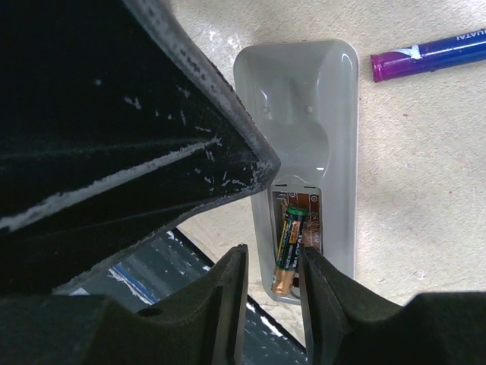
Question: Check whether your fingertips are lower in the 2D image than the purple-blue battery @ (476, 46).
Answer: Yes.

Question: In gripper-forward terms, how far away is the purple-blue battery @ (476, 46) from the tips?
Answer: 2.7 cm forward.

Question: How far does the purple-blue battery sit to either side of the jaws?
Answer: Just about 6.9 cm to the right.

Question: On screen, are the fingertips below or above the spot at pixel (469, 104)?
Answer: The fingertips appear below the spot at pixel (469, 104) in the frame.

